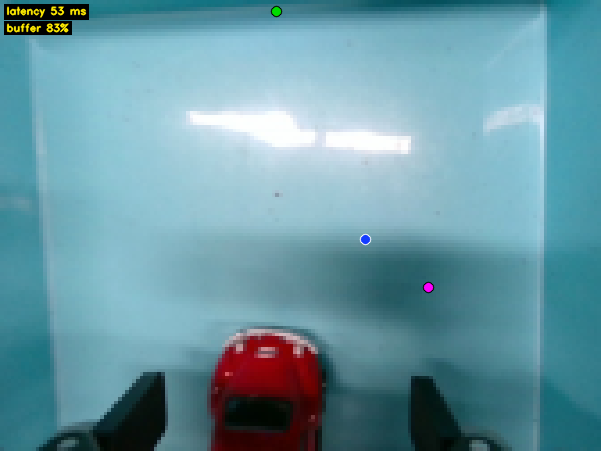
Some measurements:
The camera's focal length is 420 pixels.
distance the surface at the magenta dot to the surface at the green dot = 132 millimeters
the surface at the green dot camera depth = 175 millimeters
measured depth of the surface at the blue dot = 179 millimeters
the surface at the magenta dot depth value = 177 millimeters
